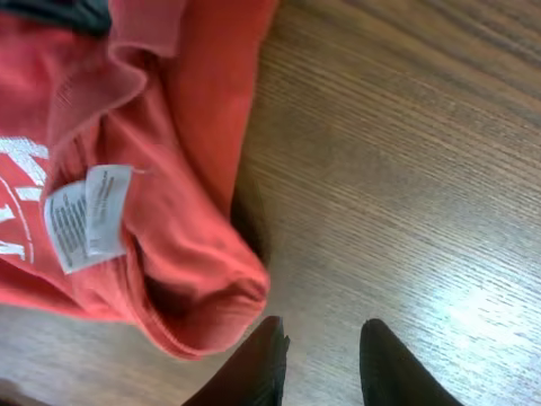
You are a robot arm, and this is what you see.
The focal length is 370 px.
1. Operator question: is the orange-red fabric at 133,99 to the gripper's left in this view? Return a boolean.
True
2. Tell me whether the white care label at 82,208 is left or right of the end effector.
Should be left.
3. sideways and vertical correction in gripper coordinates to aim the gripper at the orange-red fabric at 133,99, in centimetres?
Move the gripper 7.6 centimetres left and 4.8 centimetres up.
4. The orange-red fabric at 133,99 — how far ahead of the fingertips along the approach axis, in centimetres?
7.8 centimetres forward.
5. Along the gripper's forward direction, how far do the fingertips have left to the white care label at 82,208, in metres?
0.075 metres along the approach axis.
